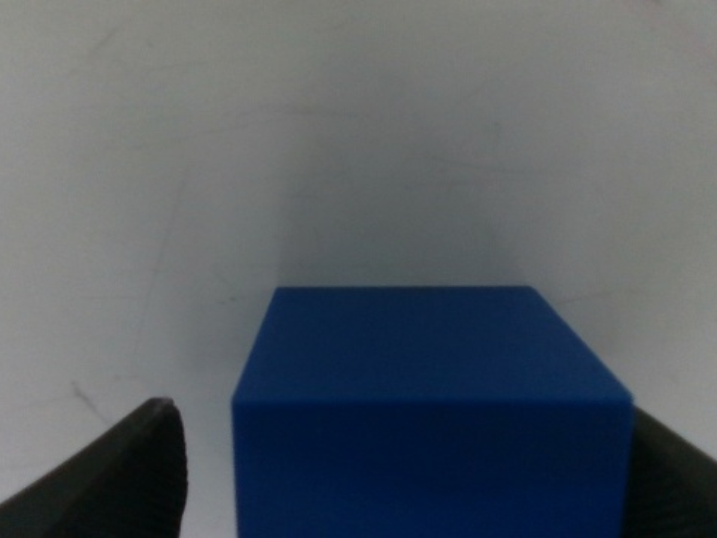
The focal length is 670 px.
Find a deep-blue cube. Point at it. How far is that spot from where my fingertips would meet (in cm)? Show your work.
Where the fingertips would meet: pixel (391, 447), depth ~ 11.9 cm
Deep-blue cube: pixel (432, 410), depth ~ 9.6 cm
Ahead = object depth - fingertip depth = 9.6 - 11.9 = -2.3 cm
Right of the fingertips ~ 0.5 cm
Down from the fingertips ~ -1.1 cm
Distance = sqrt(ahead**2 + right**2 + down**2) = sqrt((-2.3)**2 + 0.5**2 + (-1.1)**2) = 2.6 cm
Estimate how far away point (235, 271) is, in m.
0.143
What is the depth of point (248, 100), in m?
0.134
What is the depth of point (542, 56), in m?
0.134
